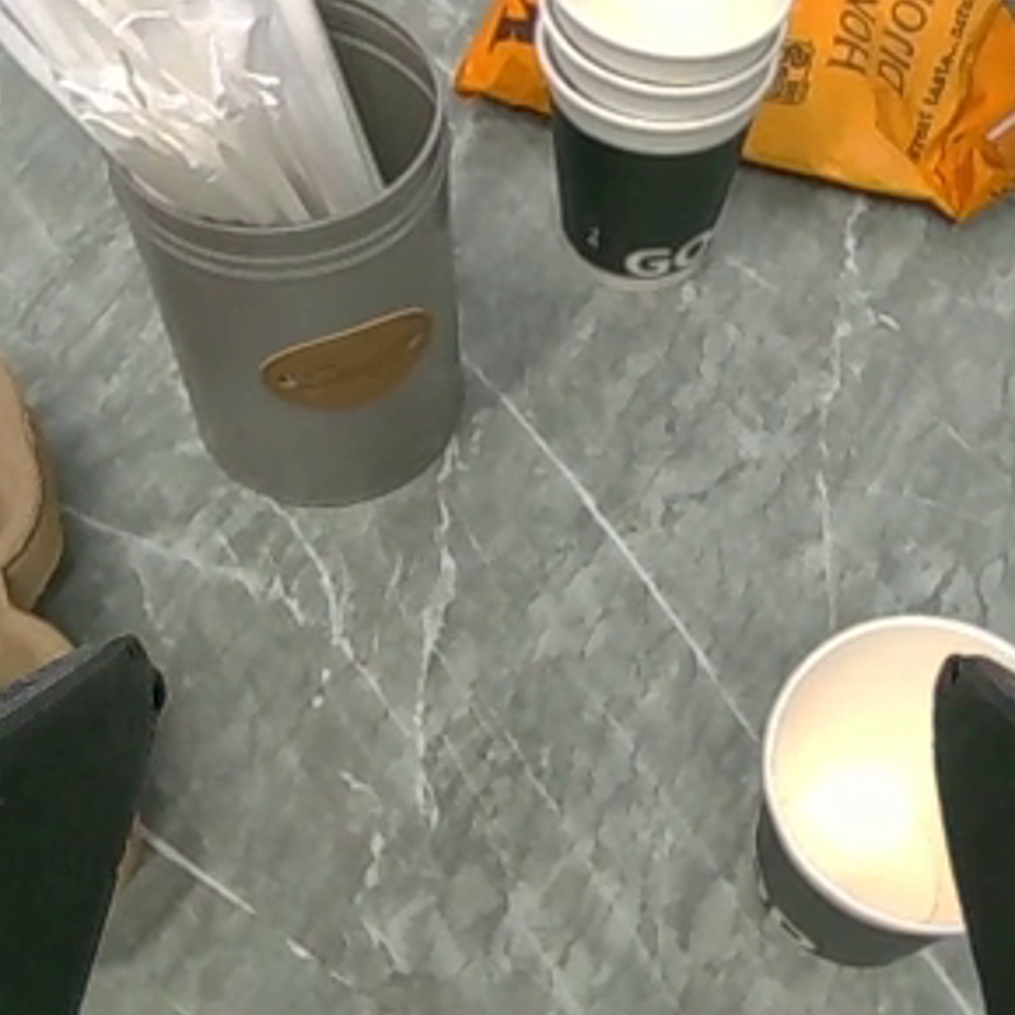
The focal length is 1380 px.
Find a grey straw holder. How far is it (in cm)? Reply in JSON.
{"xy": [316, 267], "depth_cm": 40.1}
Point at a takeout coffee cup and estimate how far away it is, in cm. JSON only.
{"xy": [869, 785], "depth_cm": 40.0}
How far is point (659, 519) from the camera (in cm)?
52.3
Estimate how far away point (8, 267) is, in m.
0.57
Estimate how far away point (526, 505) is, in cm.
52.3
